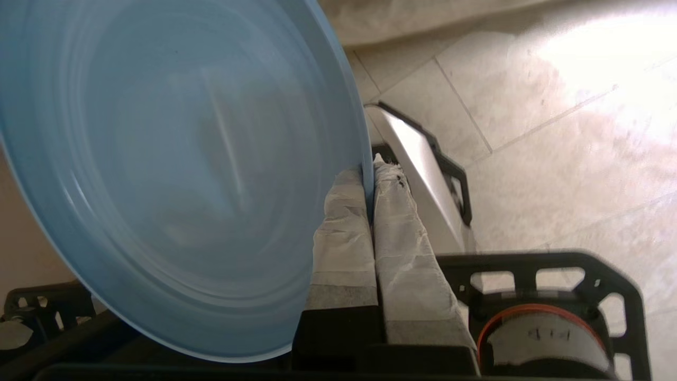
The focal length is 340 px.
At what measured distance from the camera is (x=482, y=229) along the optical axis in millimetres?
1085

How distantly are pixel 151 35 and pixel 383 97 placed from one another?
3.087 feet

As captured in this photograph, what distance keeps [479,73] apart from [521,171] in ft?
1.01

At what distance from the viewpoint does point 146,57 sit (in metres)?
0.17

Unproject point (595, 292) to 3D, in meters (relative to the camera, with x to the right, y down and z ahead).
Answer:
(0.216, 0.085, 0.284)

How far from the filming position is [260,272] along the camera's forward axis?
0.613 ft

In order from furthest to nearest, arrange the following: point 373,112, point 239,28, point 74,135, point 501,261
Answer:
point 373,112
point 501,261
point 74,135
point 239,28

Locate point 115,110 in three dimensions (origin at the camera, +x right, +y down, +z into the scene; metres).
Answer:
(-0.120, -0.044, 0.181)

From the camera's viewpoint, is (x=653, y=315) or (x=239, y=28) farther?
(x=653, y=315)

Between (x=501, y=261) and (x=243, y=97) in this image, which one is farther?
(x=501, y=261)

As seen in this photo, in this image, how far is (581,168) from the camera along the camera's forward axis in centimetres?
94.8

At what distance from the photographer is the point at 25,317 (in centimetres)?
49.5

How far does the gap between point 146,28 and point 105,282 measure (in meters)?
0.14

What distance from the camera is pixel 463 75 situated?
3.172 feet

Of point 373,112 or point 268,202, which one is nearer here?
point 268,202

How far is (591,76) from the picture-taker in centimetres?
87.7

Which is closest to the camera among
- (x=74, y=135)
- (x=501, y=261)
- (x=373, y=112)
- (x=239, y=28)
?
(x=239, y=28)

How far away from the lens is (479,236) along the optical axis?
1.09 metres

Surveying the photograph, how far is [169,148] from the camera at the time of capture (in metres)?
0.19

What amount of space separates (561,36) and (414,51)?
14.78 inches

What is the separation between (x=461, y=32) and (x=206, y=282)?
0.97 meters

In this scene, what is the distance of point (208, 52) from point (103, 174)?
0.10 meters

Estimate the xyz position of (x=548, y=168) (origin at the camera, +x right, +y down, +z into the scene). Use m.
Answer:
(0.601, -0.069, 0.973)
